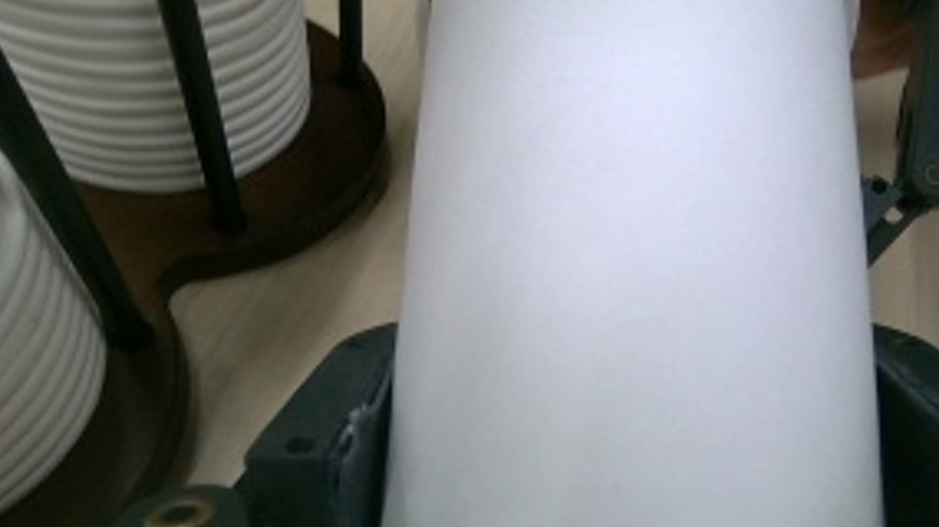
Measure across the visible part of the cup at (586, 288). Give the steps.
True size: about 5.1 cm
Edges: (403, 288), (868, 288)
Size in pixels = 868 - 403 = 465 px
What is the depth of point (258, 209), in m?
0.18
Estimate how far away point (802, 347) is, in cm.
6.8
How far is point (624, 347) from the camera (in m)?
0.06
